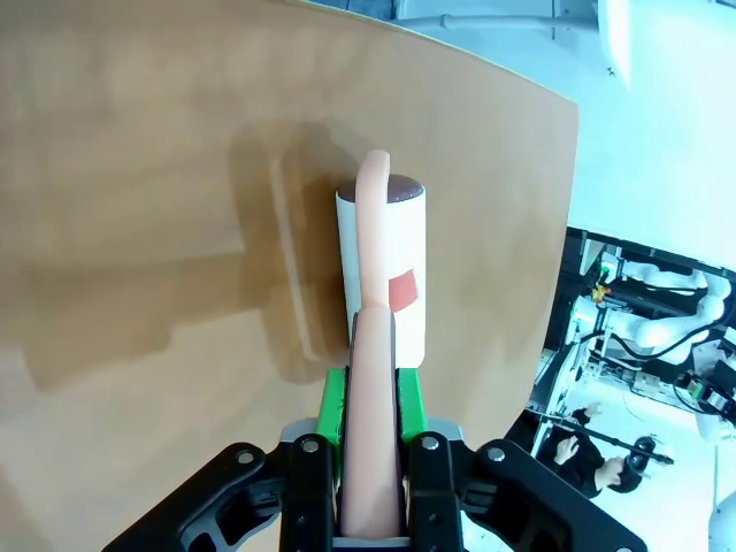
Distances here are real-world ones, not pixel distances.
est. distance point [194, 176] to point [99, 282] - 51 mm
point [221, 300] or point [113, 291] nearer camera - point [113, 291]
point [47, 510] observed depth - 110 mm
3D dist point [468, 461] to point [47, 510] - 157 mm
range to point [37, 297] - 102 mm
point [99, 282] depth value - 119 mm
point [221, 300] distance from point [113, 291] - 47 mm
